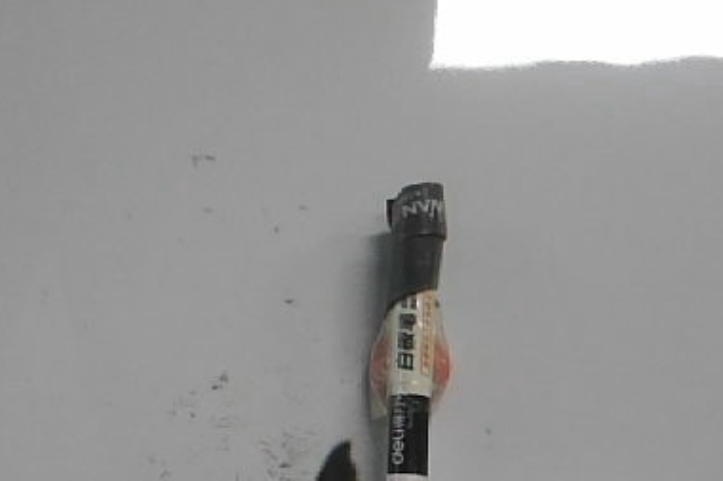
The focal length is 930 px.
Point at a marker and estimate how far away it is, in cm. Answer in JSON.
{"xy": [410, 362], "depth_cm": 32.6}
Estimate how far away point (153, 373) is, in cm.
35.2
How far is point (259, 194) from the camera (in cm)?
36.9
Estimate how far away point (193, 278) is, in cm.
36.1
